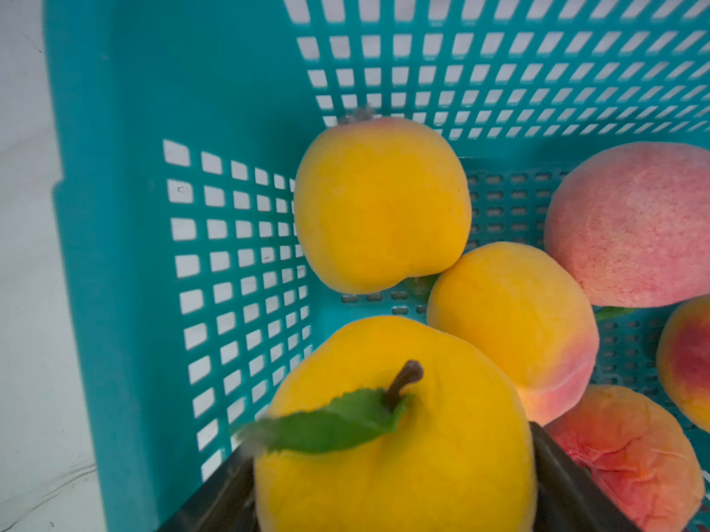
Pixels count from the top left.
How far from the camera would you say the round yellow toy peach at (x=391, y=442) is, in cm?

Looks like 7.0 centimetres.

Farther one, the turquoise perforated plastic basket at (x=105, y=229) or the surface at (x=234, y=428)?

The more distant is the surface at (x=234, y=428).

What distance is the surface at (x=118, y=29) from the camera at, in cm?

About 7.8 centimetres from the camera.

